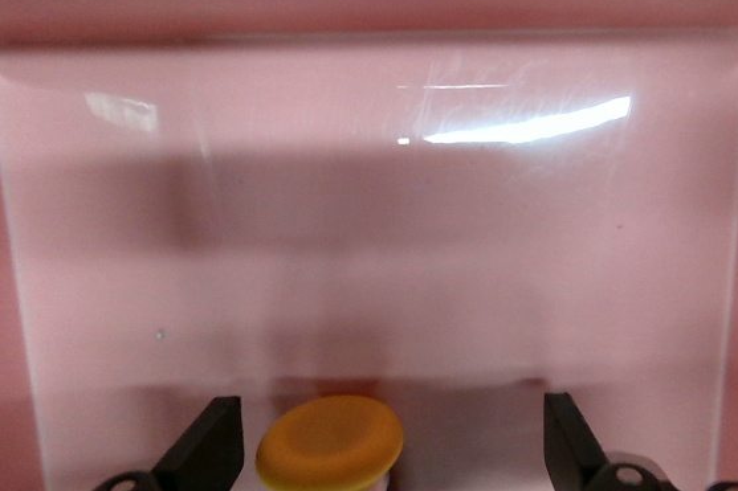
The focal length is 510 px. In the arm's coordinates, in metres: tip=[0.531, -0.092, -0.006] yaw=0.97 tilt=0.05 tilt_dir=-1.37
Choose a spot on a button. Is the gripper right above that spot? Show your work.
Button: pixel (329, 444)
Where the gripper would land: (393, 404)
Offset right in the image ≈ -0.015 m
Offset up in the image ≈ 0.003 m
Image right, in the arm's axes = (cos(yaw), sin(yaw)) = (cos(0.97), sin(0.97)) = (0.565, 0.825)
Image up, in the arm's axes = (-sin(yaw), cos(yaw)) = (-0.825, 0.565)
Move = offset right * image right + offset up * image up = -0.015 * (0.565, 0.825) + 0.003 * (-0.825, 0.565) = (-0.011, -0.011) m
New position = tip + move = (0.531, -0.092) + (-0.011, -0.011) = (0.520, -0.103) m
Length of the move = sqrt((-0.011)^2 + (-0.011)^2) = 0.016 m
Lined up (within 0.02 m)? 0.016 < 0.02, so yes
